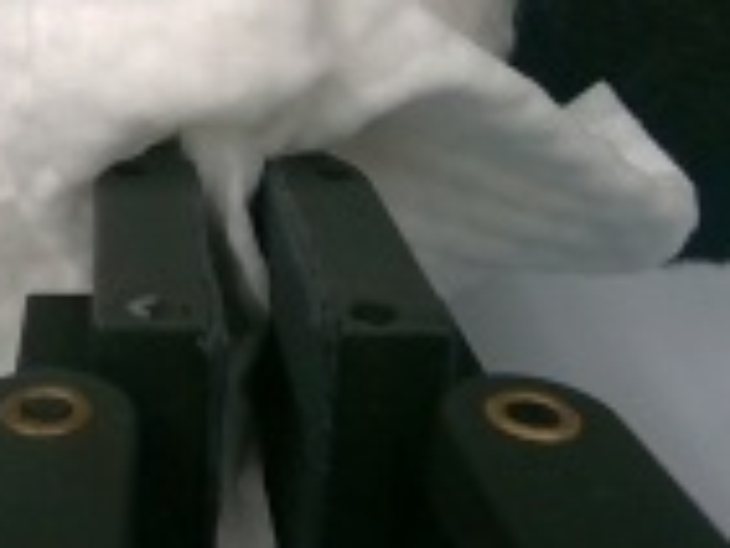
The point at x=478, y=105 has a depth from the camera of 4.8 in.
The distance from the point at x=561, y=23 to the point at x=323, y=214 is 2.6 in.
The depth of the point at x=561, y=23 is 5.8 in.
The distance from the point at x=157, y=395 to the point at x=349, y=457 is 0.5 in.
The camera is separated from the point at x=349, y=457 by 3.1 in.
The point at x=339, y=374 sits 3.0 in from the camera.
